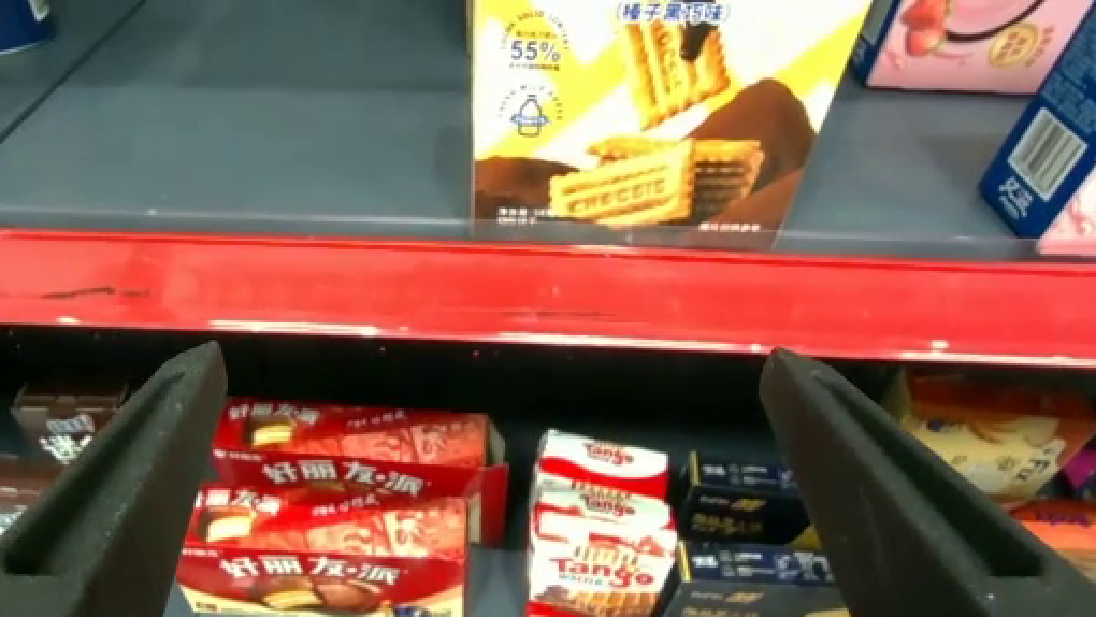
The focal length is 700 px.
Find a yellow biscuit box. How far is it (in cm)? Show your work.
Position in the image: (654, 104)
Edges: (473, 117), (824, 117)
Size in the image = 824 - 473 = 351 px
Actual size ≈ 11.7 cm
Distance = focal length · actual size / size in the image = 700 · 11.7 / 351 = 23.3 cm
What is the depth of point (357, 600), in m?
0.577
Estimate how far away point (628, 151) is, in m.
0.246
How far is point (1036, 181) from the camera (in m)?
0.264
